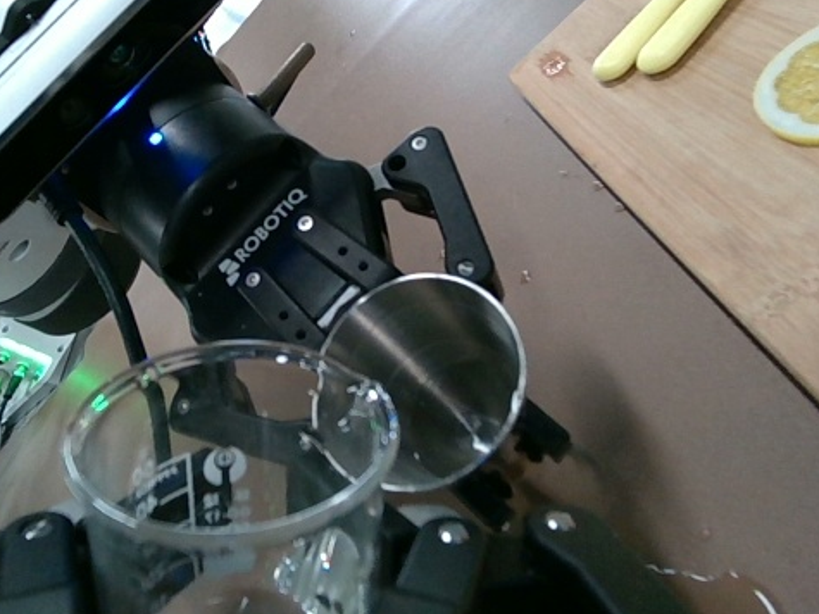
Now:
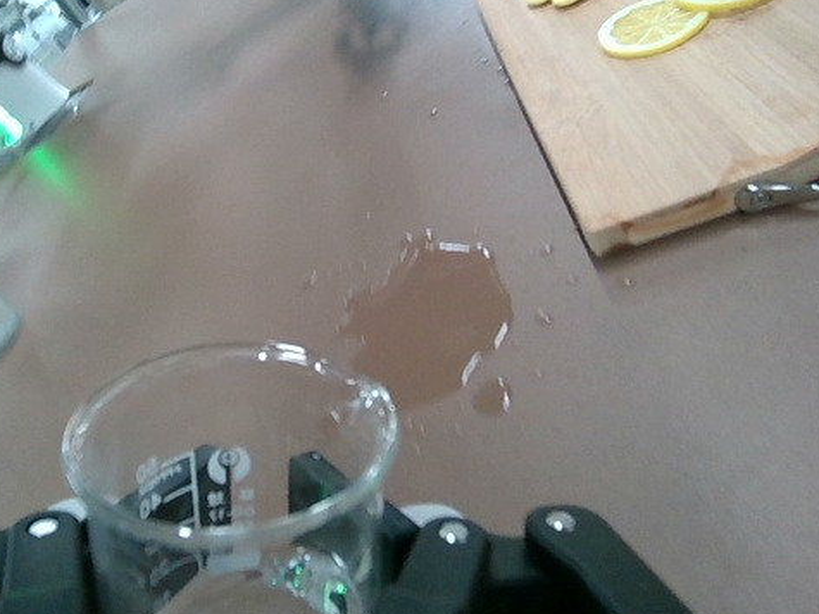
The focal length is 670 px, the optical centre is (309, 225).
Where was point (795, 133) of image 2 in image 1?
out of view
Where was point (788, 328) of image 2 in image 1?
out of view
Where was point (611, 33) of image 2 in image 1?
[780, 105]
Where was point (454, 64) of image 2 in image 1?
[523, 187]
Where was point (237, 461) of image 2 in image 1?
moved
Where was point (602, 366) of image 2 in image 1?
out of view
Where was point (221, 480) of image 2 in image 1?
moved
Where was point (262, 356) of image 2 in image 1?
moved
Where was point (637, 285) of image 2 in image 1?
out of view
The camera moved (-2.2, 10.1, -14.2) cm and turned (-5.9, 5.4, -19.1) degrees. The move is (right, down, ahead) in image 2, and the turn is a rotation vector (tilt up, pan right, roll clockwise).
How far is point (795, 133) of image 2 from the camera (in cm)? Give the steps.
Same point in image 1: out of view, so can't triangulate
Estimated depth ≈ 27.7 cm
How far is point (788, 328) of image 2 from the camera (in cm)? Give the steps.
Same point in image 1: out of view, so can't triangulate
Estimated depth ≈ 23.8 cm
